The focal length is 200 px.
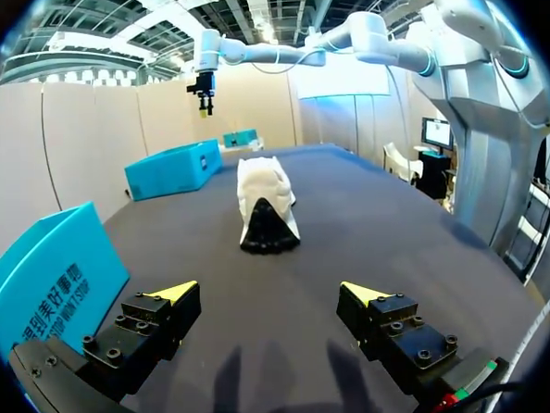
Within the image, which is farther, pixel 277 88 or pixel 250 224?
pixel 277 88

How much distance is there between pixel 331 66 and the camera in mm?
1626

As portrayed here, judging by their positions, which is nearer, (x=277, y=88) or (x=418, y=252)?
(x=418, y=252)

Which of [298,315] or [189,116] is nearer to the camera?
[298,315]

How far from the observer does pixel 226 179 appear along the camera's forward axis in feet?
2.277

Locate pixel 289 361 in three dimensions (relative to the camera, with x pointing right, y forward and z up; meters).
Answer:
(0.014, 0.135, -0.139)

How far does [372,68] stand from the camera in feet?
4.539

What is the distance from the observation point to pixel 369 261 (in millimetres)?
240

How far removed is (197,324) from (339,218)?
296 millimetres

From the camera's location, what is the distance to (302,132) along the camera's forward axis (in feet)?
7.869

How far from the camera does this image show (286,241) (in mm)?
283

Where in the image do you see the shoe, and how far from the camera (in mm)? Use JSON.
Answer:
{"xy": [268, 207], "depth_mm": 258}

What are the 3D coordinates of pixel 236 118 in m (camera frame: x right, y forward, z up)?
(-0.521, 2.469, 1.204)

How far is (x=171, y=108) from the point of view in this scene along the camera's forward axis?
227.7cm

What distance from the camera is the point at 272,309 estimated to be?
19.4 cm

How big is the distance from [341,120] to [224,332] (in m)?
2.500

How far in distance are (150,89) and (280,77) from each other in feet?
5.881

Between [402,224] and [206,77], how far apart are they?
2.573 feet
